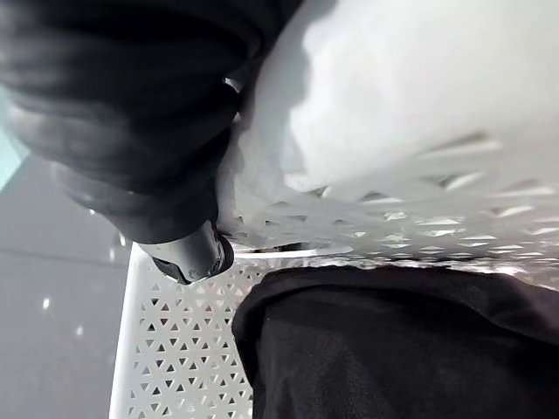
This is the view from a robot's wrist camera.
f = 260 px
For the spot at <438, 253> and the spot at <212, 360>, whose distance to the camera is larger? Answer: the spot at <212, 360>
distance camera the spot at <224, 403> Answer: 21.6cm
Depth of the spot at <224, 168> from the viewer? Answer: 7.3cm
Distance, the spot at <212, 360> to the spot at <281, 172>? Answer: 20.3cm
